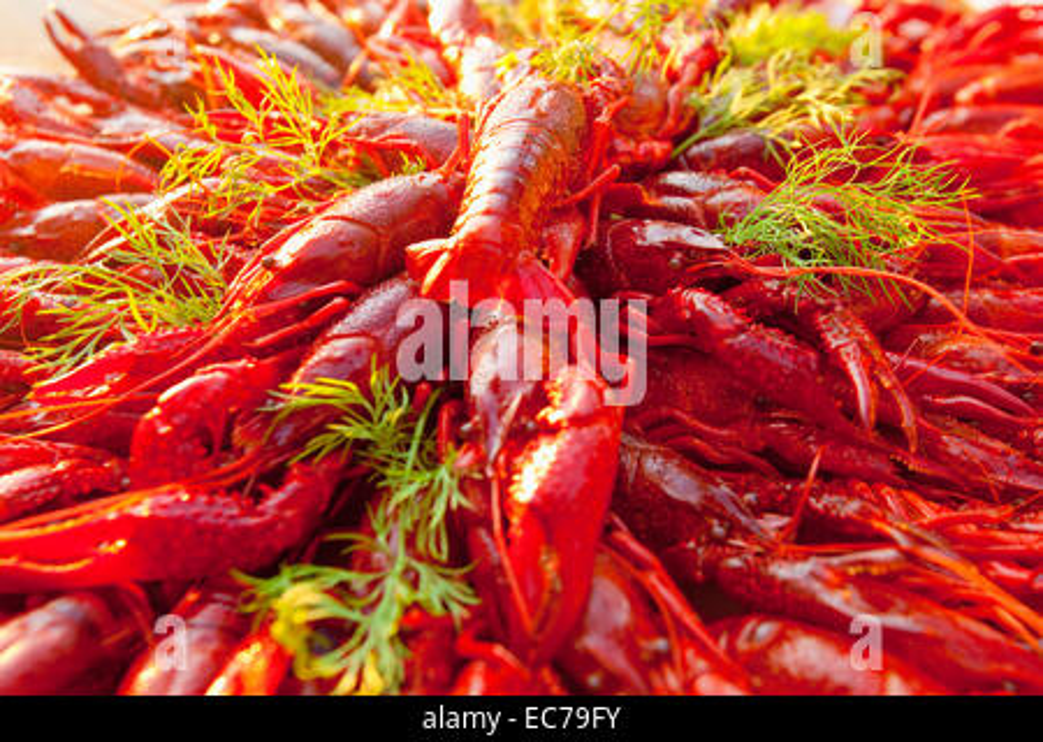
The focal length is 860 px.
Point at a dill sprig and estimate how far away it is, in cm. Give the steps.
Location: (383, 548)
Opposite edges: (348, 692), (395, 379)
Apparent size = √((395 − 348)² + (692 − 379)²) = 317 px
Physical size ≈ 6.0 cm
Distance from the camera = focal length × physical size ÷ apparent size = 860 × 6.0 ÷ 317 = 16.3 cm
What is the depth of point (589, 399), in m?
0.169
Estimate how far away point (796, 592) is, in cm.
16.9
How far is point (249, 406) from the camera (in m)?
0.178
